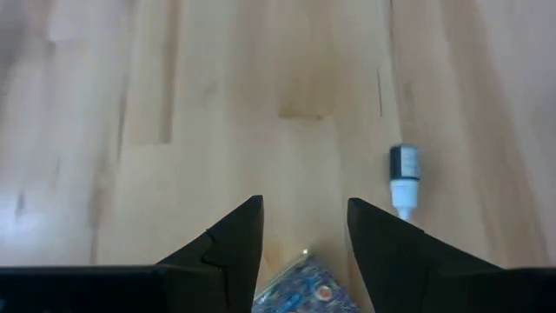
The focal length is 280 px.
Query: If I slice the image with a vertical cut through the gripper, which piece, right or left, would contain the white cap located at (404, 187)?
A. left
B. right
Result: B.
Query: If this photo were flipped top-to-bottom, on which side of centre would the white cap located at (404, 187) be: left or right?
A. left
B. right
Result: B.
